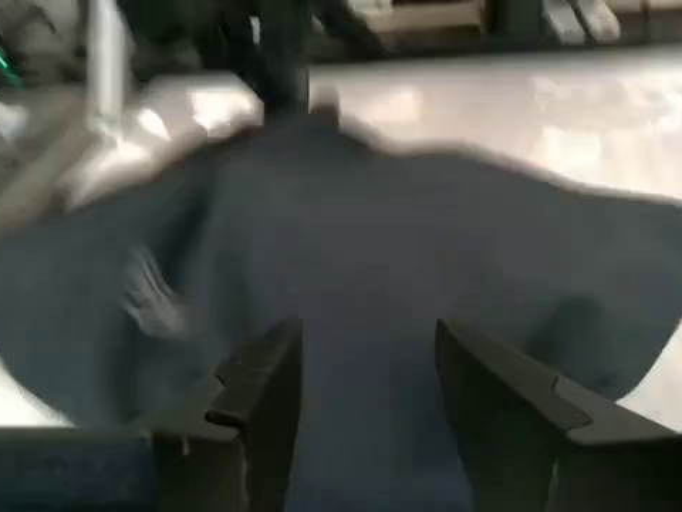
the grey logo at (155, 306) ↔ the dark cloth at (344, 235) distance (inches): 4
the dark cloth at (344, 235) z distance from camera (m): 0.22
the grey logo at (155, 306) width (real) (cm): 2
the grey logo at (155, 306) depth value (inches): 8
